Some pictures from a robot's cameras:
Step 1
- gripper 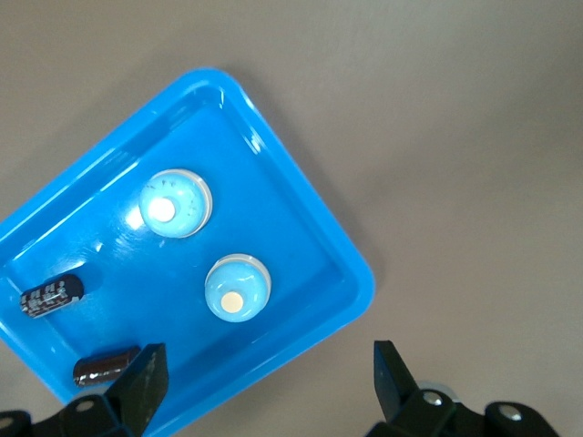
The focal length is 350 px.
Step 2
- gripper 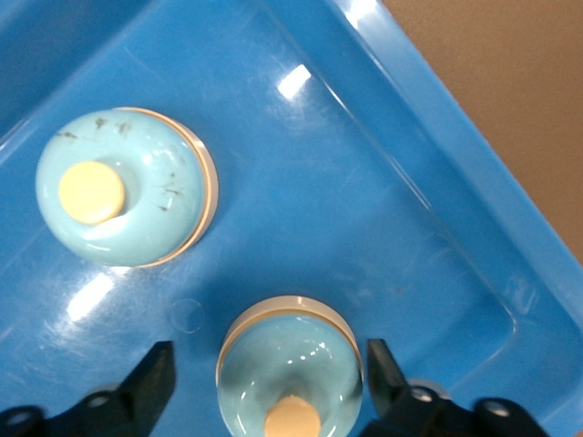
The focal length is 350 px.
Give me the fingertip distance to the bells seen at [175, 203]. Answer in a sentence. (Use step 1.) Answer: The distance separating the bells seen at [175, 203] from the fingertips is 181 mm.
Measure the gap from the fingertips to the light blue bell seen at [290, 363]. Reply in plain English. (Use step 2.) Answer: Straight-line range from the fingertips to the light blue bell seen at [290, 363]: 38 mm.
